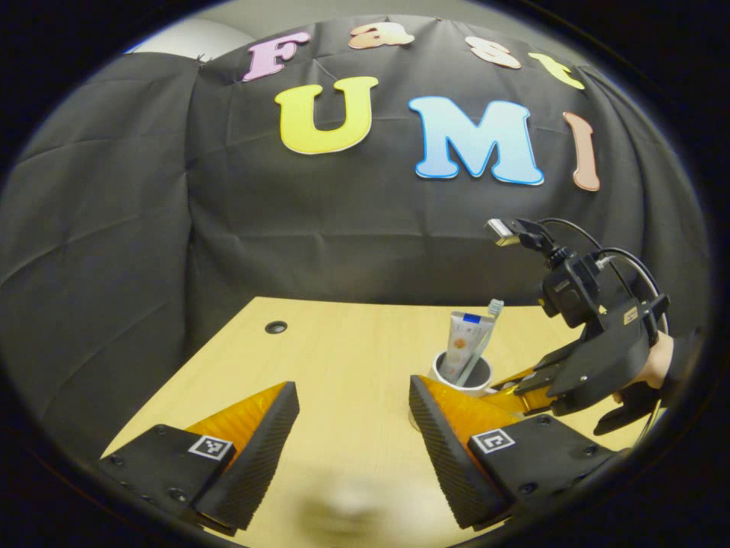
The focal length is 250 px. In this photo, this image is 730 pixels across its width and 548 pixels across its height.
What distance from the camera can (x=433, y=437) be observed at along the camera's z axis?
86 millimetres

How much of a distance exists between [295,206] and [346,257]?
0.731ft

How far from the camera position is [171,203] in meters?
0.56

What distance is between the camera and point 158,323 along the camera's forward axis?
51.8 centimetres

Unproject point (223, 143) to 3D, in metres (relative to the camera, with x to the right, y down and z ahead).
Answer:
(-0.430, -0.469, 0.551)

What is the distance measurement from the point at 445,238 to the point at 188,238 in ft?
2.72

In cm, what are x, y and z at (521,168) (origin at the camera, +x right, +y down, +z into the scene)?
(45.9, -34.4, 52.5)

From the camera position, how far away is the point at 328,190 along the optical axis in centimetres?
61.7

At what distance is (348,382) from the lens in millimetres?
390

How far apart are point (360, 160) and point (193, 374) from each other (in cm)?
70.9

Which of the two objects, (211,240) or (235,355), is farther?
(211,240)

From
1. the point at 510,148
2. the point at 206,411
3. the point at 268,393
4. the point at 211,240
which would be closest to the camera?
the point at 268,393

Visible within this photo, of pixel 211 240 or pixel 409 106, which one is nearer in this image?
pixel 409 106

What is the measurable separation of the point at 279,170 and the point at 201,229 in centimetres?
35.7

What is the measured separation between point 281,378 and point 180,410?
21.8 centimetres

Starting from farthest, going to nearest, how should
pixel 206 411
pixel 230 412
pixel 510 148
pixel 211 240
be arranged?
pixel 211 240
pixel 510 148
pixel 206 411
pixel 230 412

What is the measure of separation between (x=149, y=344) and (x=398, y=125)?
100.8cm

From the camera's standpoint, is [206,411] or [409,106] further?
[409,106]

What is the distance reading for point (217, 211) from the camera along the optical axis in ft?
2.10

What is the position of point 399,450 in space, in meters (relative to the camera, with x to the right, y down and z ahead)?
(0.055, 0.278, 0.248)

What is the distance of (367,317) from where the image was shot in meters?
0.61

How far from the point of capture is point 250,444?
67mm

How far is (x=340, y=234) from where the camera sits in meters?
0.67
